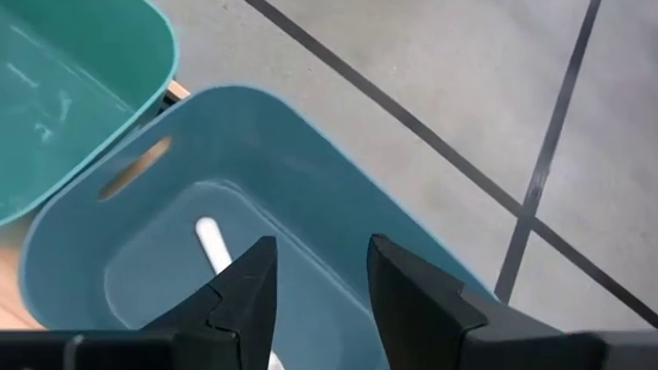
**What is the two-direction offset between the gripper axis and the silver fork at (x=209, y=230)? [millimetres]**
77 mm to the left, 94 mm down.

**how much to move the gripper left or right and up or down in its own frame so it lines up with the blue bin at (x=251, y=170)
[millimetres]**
42 mm to the left, 48 mm down.

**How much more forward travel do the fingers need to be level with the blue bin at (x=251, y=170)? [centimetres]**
20.8 cm.

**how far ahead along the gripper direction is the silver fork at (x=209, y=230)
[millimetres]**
192 mm.

